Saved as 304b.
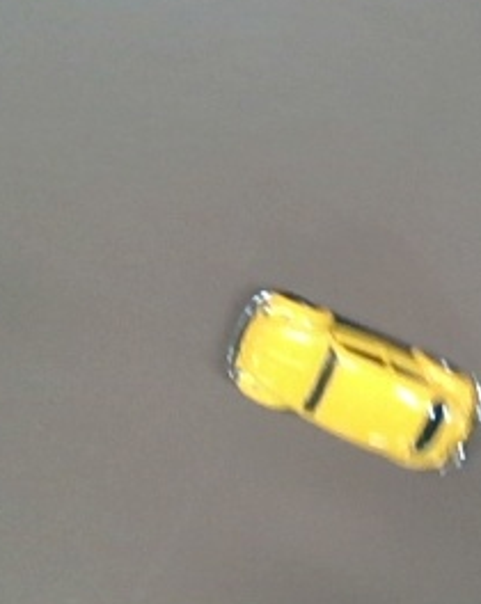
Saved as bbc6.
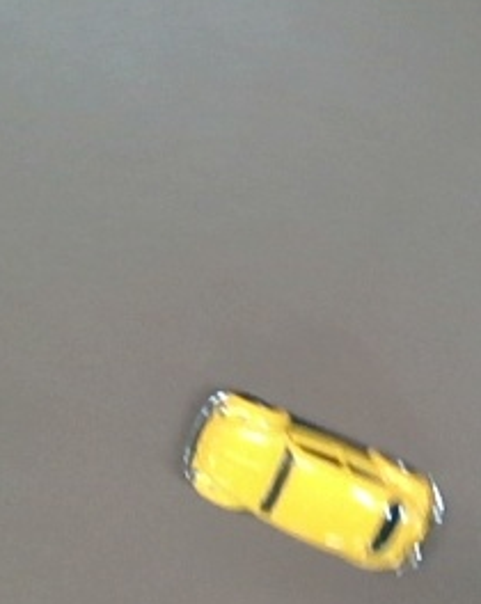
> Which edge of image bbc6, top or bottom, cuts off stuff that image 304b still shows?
bottom
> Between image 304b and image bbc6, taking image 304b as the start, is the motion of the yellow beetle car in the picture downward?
yes
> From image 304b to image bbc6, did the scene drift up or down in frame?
down
